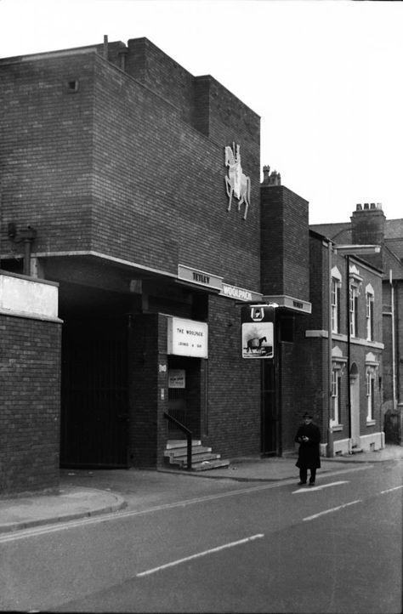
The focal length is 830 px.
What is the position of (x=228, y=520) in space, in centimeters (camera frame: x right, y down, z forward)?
(40, 321, 1250)

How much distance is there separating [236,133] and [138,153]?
23.0 ft

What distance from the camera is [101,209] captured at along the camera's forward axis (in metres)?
17.1

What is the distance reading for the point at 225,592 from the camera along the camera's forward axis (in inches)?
281

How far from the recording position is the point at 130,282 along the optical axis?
20109mm

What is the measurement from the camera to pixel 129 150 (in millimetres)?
18406

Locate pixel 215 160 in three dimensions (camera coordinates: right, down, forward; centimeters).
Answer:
(40, -413, 2347)

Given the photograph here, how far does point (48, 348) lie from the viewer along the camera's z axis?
16000 mm

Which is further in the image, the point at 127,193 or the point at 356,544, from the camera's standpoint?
the point at 127,193

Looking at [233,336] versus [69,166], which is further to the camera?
[233,336]

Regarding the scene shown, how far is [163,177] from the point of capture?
19828 mm

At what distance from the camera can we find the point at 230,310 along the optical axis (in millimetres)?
24719

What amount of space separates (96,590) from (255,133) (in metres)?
20.5

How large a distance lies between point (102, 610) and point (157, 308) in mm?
15230

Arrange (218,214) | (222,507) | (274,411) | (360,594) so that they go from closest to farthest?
(360,594) → (222,507) → (218,214) → (274,411)

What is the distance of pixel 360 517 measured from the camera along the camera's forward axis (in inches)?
480

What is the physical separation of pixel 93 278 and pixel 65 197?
2.31 meters

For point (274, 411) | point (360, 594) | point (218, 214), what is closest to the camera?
point (360, 594)

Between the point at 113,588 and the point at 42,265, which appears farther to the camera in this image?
the point at 42,265

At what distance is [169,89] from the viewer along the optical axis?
22078 mm

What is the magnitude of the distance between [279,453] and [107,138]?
47.6ft

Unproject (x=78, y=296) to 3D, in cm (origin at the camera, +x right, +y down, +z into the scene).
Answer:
(-290, -25, 1969)

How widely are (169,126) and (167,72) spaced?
2.51 meters
